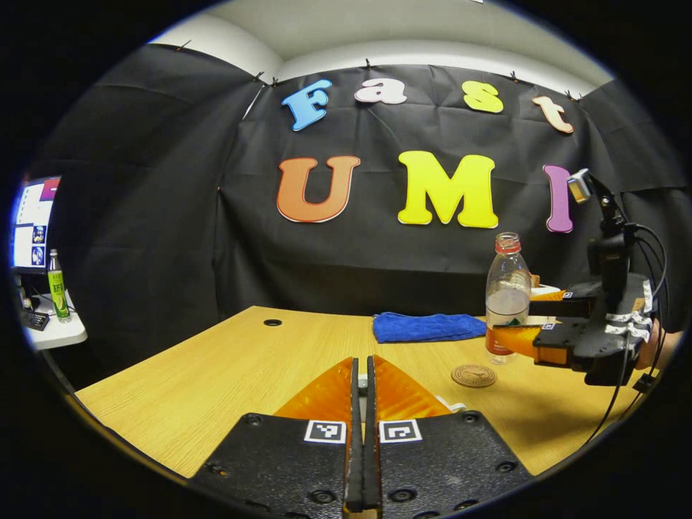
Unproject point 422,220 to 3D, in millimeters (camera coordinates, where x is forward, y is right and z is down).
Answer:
(660, 233, -135)

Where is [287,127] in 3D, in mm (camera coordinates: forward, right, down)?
(826, -274, -660)

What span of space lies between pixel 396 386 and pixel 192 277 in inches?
31.46

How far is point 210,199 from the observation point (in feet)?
2.405

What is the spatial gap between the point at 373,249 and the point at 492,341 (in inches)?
19.71

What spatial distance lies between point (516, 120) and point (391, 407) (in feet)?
3.598

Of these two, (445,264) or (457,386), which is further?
(445,264)

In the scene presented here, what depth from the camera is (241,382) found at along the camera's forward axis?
0.889ft

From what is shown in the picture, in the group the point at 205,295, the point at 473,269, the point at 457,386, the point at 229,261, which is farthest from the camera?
the point at 229,261

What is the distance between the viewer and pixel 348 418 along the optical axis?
0.072 metres

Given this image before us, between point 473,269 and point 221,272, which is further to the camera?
point 221,272

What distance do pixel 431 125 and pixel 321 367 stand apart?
2.980ft

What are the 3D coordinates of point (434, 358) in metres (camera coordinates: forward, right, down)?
(0.387, 0.171, 0.224)

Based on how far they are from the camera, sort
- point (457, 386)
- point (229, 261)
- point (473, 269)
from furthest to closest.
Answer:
point (229, 261), point (473, 269), point (457, 386)

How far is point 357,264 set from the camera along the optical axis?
68.6 cm

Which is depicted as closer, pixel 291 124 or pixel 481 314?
pixel 481 314

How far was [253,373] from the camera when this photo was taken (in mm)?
306

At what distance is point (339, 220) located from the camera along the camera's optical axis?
717 millimetres

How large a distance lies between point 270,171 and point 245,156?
16.8cm

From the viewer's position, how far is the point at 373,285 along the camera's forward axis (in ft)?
2.225

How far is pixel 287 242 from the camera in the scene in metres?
0.735

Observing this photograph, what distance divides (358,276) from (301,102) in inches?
37.14

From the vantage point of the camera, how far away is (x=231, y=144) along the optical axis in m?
0.796
